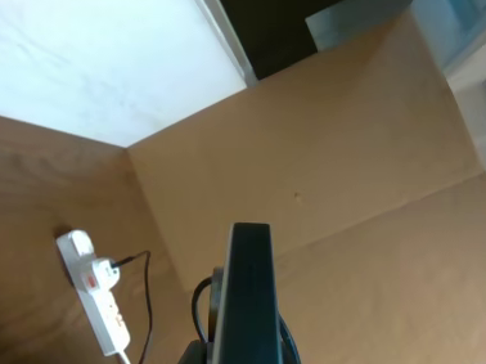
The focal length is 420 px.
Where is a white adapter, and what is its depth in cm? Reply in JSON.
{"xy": [94, 273], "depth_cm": 63.7}
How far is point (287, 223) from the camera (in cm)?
100.9
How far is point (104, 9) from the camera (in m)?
0.507
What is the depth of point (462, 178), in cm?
92.3
